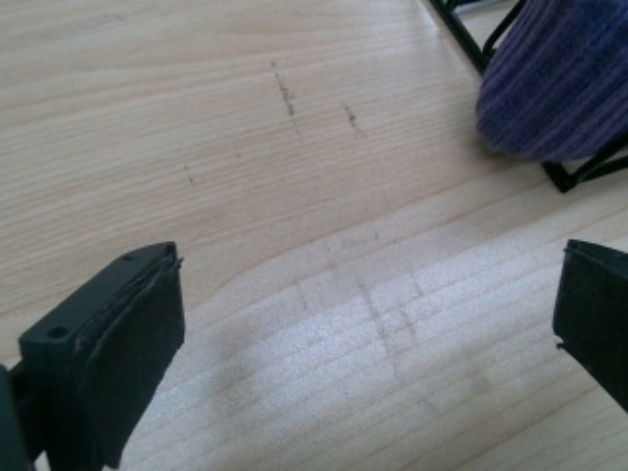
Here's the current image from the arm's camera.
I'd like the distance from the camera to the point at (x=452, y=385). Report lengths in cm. About 12cm.
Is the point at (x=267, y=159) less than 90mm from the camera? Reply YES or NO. NO.
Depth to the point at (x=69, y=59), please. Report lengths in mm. About 178mm.
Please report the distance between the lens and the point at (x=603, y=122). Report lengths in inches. About 5in.
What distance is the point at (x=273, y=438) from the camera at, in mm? About 119mm.
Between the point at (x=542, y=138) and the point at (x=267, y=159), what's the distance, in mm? About 91mm.
